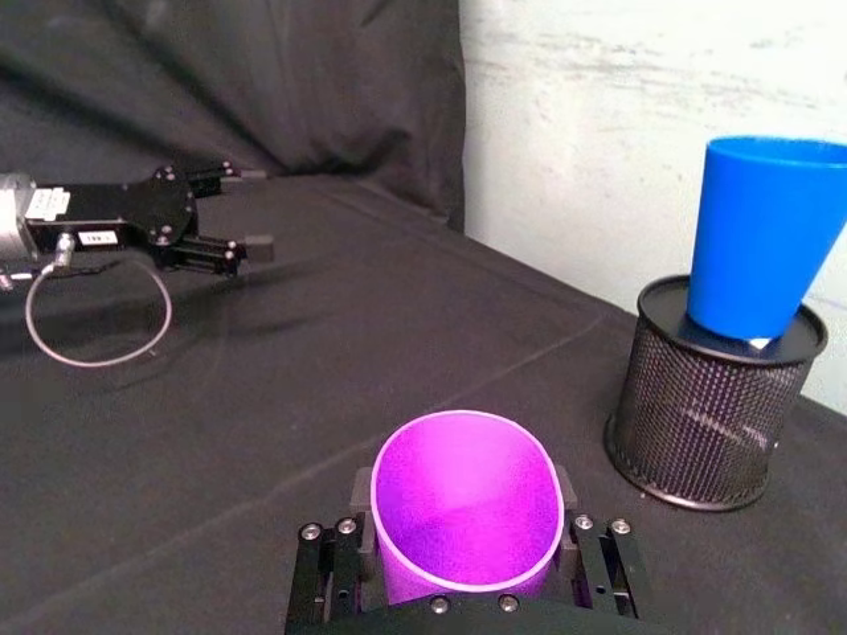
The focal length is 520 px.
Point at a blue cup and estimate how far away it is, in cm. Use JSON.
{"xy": [772, 218], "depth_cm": 20.6}
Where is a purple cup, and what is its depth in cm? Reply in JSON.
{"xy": [466, 492], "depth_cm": 17.4}
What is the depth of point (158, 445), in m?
0.319
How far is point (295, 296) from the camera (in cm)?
48.5
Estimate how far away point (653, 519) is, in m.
0.268
